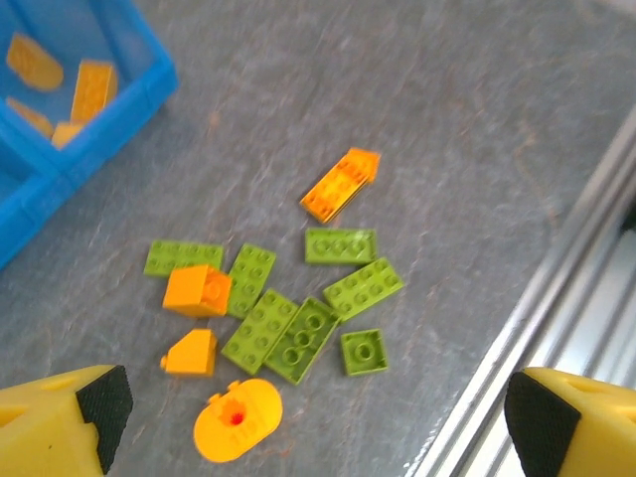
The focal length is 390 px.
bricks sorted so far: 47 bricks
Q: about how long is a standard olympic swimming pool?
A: 50 metres
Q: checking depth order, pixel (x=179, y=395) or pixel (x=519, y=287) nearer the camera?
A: pixel (x=179, y=395)
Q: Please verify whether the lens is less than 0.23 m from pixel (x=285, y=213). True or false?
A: false
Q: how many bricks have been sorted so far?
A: 47 bricks
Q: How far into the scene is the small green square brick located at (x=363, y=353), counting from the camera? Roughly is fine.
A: 0.32 m
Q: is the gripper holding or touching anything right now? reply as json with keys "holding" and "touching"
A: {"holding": null, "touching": null}
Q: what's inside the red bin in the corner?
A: the bin is actually blue, and it has some orange pieces in it.
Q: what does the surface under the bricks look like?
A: dark grey with mottled, lighter streaks
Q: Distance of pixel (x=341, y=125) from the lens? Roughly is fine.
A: 0.44 m
